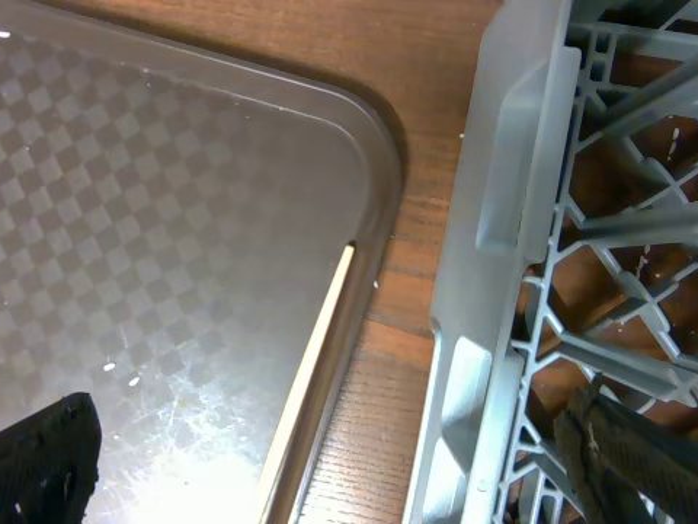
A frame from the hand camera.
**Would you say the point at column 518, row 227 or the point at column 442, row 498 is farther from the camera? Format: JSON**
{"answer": "point at column 442, row 498"}

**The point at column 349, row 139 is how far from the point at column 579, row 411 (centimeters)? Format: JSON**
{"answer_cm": 18.1}

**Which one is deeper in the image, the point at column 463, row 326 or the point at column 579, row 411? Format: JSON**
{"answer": "point at column 463, row 326"}

